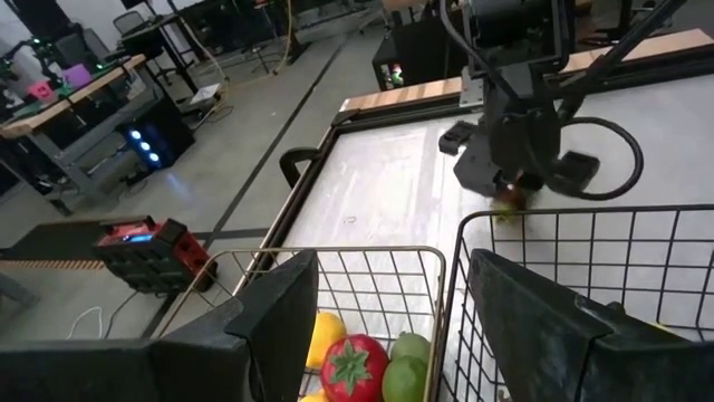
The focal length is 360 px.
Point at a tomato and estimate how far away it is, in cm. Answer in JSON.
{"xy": [355, 363], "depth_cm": 33.5}
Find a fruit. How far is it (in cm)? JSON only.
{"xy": [328, 331], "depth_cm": 39.6}
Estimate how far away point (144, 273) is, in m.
1.888
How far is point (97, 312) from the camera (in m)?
2.091
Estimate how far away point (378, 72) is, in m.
2.331
